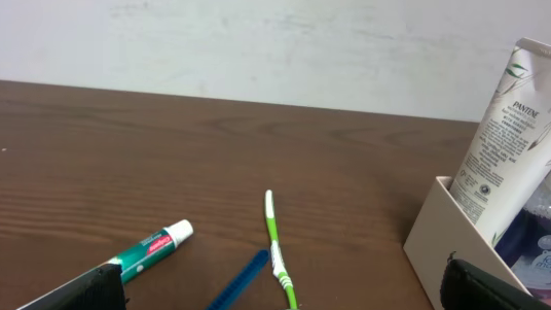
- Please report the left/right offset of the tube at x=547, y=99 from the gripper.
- 17.7 centimetres to the right or so.
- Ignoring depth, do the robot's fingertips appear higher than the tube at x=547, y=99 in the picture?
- No.
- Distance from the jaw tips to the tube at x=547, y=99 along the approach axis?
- That'd be 14.1 centimetres.
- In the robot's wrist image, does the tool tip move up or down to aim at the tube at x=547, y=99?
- Up, in the camera frame.
